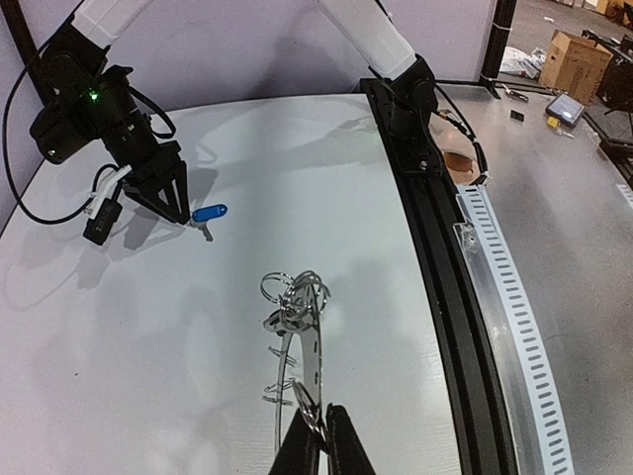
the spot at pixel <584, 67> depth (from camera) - 195.5 cm
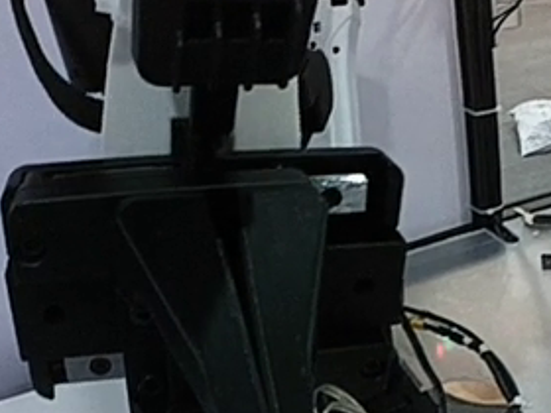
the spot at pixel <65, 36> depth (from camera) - 20.6 cm
